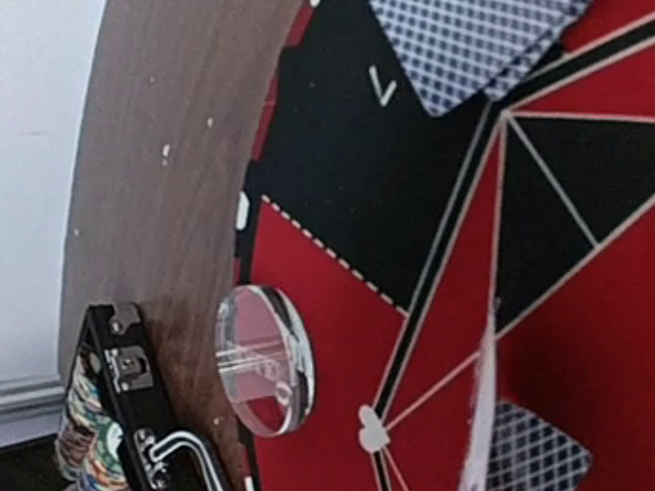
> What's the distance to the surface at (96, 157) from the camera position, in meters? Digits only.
0.448
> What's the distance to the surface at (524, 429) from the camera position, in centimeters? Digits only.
14.3
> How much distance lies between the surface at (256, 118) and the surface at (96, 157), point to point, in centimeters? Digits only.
23.9
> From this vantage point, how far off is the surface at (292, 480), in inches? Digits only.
9.9
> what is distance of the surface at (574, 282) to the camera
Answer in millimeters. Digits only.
140
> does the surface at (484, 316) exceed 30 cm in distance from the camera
no
